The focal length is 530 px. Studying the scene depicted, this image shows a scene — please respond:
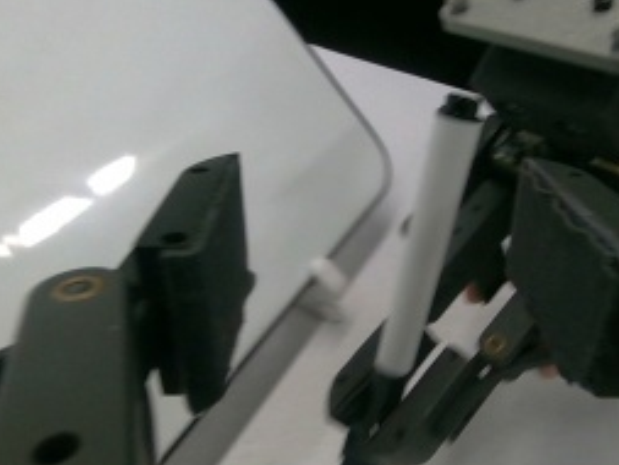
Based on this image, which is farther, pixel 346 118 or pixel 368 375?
pixel 346 118

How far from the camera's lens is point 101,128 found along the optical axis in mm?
234

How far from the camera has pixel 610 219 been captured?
82 mm

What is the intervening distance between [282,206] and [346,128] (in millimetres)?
81

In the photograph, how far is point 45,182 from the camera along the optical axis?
0.213 metres

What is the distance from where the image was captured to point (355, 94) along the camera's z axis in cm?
49.4

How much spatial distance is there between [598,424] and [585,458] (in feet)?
0.074

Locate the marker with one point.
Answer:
(424,231)

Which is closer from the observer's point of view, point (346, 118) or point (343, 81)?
point (346, 118)

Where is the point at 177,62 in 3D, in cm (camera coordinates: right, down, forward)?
(-6.4, -8.4, 26.8)

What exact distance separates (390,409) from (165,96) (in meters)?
0.180

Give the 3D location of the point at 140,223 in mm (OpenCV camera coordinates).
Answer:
(-71, -3, 230)

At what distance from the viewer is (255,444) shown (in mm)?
242

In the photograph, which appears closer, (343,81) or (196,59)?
(196,59)

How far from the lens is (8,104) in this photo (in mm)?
215

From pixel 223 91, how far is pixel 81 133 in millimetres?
79

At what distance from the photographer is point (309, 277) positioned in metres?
0.275

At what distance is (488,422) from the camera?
25.4 cm
